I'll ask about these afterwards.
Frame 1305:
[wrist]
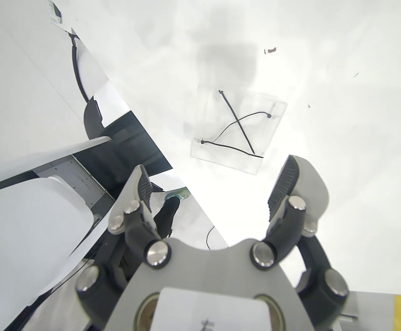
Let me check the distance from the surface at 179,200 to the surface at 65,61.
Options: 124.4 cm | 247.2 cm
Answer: 124.4 cm
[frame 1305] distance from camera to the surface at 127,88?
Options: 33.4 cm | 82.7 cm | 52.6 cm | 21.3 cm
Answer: 21.3 cm
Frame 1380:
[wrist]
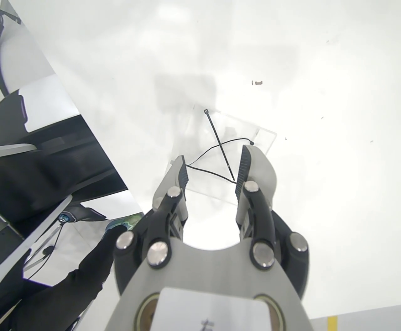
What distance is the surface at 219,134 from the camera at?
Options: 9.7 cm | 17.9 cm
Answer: 17.9 cm
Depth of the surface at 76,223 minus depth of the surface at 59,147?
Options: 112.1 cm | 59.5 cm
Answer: 59.5 cm
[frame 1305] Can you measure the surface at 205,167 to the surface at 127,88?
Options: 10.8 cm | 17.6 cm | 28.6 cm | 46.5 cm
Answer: 17.6 cm
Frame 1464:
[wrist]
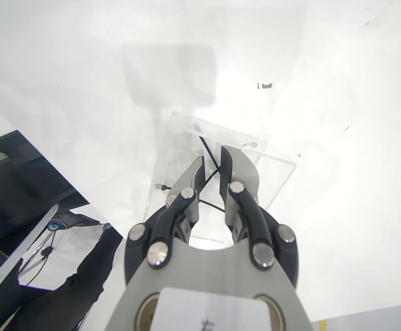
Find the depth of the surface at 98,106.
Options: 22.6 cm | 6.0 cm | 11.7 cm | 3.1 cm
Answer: 11.7 cm
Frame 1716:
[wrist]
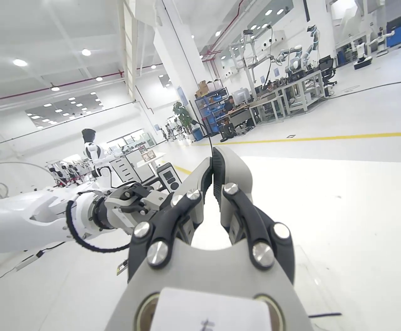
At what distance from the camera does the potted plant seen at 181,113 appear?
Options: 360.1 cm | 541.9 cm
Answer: 541.9 cm
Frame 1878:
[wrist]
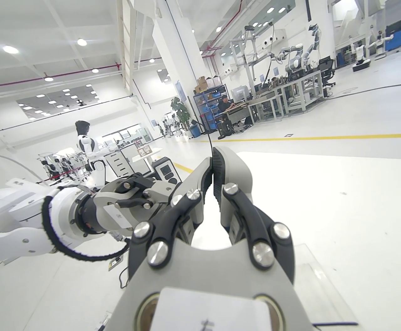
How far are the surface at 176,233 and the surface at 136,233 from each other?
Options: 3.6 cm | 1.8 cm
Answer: 1.8 cm
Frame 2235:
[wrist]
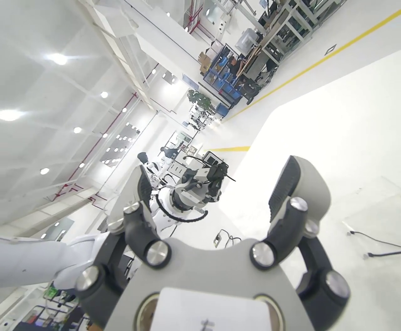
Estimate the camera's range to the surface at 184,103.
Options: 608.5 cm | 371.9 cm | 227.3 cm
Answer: 608.5 cm
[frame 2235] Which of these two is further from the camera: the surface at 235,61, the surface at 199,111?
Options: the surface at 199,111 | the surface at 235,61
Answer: the surface at 199,111
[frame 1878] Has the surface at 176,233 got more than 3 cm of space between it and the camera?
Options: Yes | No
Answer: Yes
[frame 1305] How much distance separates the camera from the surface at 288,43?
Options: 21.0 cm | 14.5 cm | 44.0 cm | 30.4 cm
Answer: 14.5 cm
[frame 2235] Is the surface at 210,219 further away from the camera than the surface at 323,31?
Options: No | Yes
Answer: No
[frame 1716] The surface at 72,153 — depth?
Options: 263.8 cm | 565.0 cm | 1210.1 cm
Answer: 565.0 cm
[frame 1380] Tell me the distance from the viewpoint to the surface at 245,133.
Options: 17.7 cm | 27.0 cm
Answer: 17.7 cm
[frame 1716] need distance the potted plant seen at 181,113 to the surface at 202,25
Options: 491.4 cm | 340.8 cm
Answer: 340.8 cm
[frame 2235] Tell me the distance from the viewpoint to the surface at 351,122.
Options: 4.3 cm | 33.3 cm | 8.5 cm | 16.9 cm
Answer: 33.3 cm
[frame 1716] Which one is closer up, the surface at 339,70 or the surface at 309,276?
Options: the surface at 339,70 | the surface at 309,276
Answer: the surface at 309,276
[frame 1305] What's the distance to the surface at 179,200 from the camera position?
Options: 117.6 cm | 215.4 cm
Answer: 117.6 cm
